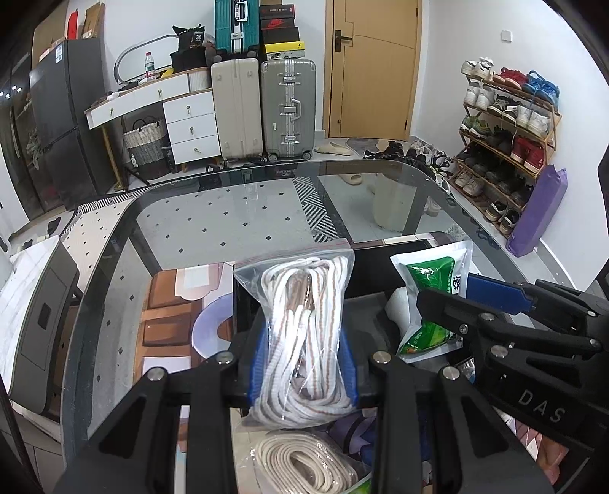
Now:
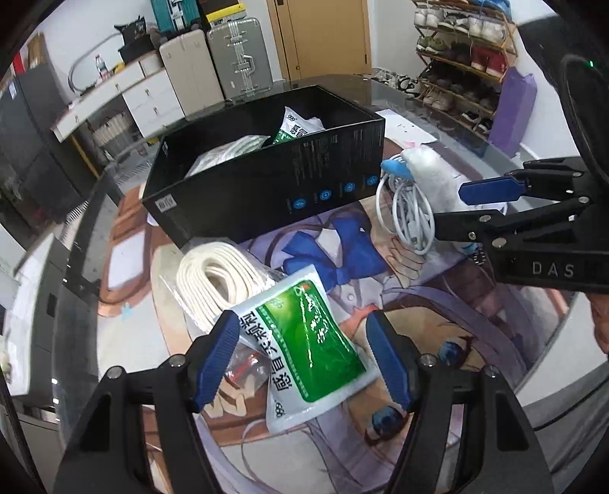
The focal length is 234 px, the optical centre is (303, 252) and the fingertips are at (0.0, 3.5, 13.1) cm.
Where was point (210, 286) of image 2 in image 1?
[299, 476]
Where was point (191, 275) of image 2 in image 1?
[277, 461]
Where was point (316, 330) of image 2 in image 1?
out of view
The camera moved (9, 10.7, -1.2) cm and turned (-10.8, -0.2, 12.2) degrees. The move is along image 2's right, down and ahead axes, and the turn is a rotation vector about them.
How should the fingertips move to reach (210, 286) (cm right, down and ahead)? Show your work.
In image 1: (299, 476)
Lens distortion: too large to triangulate
Depth ≈ 14.4 cm
Right of the camera ≈ -6.1 cm
Down from the camera ≈ 2.2 cm
Offset = (right, down, depth) - fingertips = (-6.1, 2.2, 14.4) - (0.0, 3.5, 13.1) = (-6.1, -1.3, 1.3) cm
Between the fingers? no
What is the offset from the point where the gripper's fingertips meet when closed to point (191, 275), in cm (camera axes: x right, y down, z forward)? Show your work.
In image 1: (277, 461)
Lens distortion: too large to triangulate
Depth ≈ 14.9 cm
Right of the camera ≈ -7.7 cm
Down from the camera ≈ 1.6 cm
Offset = (right, down, depth) - fingertips = (-7.7, 1.6, 14.9) - (0.0, 3.5, 13.1) = (-7.7, -1.9, 1.8) cm
Between the fingers? no
